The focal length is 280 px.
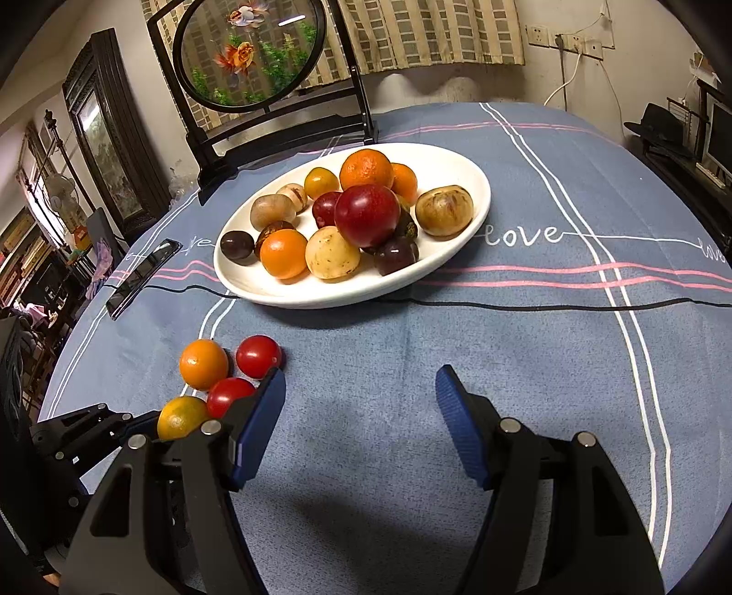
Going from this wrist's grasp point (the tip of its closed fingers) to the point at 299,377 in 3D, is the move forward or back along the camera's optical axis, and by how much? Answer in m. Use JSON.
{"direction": "forward", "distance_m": 0.036}

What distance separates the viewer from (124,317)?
278 mm

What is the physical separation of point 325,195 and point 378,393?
160 mm

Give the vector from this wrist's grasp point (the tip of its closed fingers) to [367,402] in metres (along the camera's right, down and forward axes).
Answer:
(0.002, 0.018, 0.013)

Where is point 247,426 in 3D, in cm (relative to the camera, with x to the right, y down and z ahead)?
(-3.6, 4.0, 7.6)

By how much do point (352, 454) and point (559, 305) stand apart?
14.8 cm

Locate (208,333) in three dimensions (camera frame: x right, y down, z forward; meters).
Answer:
(-0.127, 0.029, 0.208)

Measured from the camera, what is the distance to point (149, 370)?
0.202m

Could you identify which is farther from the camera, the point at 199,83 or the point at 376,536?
the point at 199,83

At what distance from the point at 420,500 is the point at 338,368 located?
0.291ft

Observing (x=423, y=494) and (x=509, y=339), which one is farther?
(x=509, y=339)

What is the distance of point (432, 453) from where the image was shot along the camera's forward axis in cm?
11.5

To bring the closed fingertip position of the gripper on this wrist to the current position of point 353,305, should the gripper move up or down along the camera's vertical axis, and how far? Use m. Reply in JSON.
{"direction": "up", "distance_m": 0.032}

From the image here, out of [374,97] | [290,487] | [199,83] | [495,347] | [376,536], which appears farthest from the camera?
[374,97]

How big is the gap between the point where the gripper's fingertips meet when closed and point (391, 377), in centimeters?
2.5

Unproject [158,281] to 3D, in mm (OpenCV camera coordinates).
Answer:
(-269, -22, 301)

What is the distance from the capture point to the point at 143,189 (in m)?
1.105

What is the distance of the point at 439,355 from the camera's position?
0.489ft

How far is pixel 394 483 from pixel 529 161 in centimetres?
33.4

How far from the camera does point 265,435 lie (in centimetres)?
8.7

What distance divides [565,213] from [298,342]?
242 millimetres

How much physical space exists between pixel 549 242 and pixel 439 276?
0.093 m

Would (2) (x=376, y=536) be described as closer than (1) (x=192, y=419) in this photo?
Yes

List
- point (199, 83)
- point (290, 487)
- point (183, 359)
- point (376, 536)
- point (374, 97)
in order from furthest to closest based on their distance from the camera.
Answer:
point (374, 97) > point (199, 83) > point (183, 359) > point (290, 487) > point (376, 536)

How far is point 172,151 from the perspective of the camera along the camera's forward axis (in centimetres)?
115.1

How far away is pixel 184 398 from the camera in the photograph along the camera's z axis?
13.8cm

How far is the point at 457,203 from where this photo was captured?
0.587 feet
